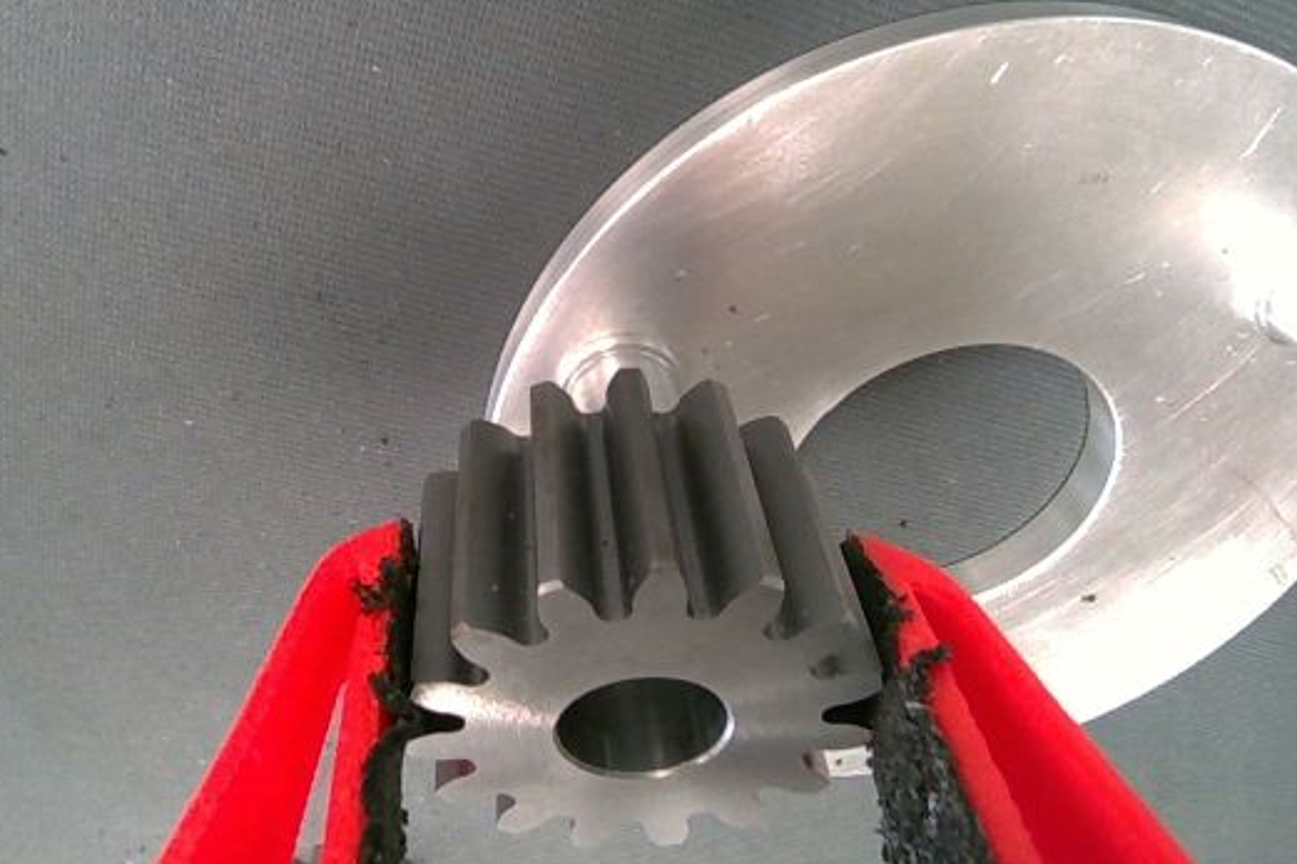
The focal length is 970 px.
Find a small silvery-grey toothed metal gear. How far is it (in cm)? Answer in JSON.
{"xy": [646, 633], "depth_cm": 7.7}
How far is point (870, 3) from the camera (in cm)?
11.3
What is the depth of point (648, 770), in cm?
8.6
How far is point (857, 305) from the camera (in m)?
0.126
